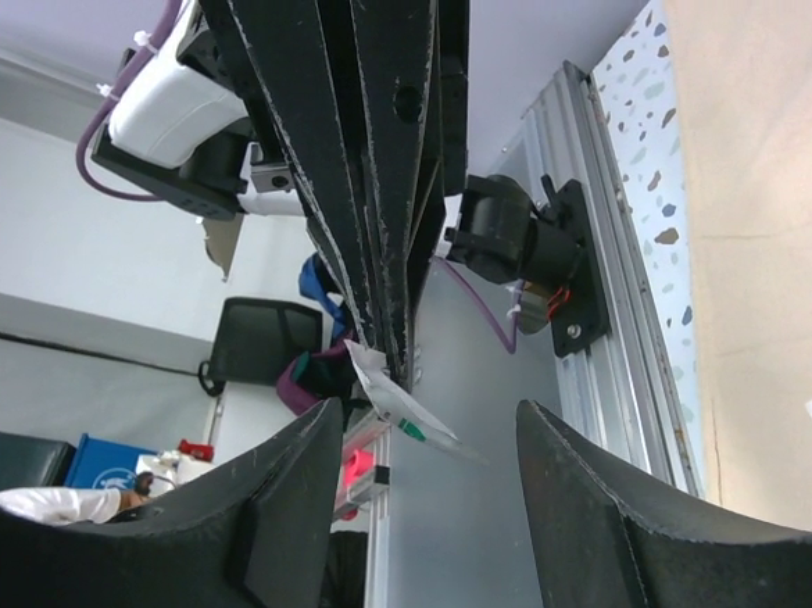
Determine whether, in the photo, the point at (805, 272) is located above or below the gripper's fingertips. Above.
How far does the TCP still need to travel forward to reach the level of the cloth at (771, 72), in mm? Approx. 335 mm.
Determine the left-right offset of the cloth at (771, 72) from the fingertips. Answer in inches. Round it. Right: 10 in.
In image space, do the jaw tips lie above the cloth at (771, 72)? No.
